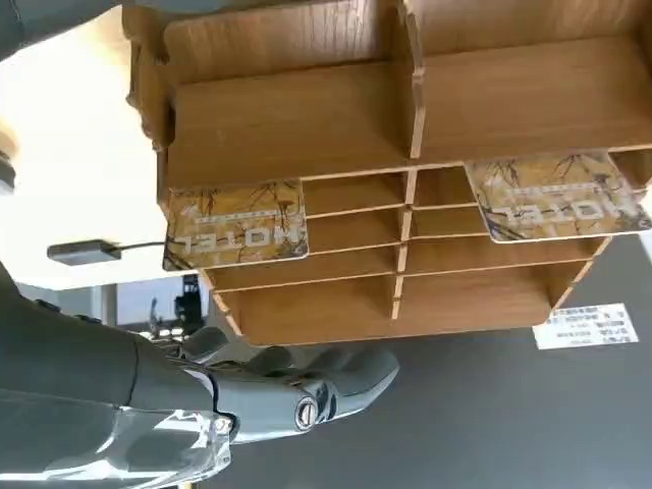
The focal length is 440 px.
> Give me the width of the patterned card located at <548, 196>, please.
Approx. 5.3cm
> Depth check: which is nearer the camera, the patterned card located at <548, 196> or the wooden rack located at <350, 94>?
The patterned card
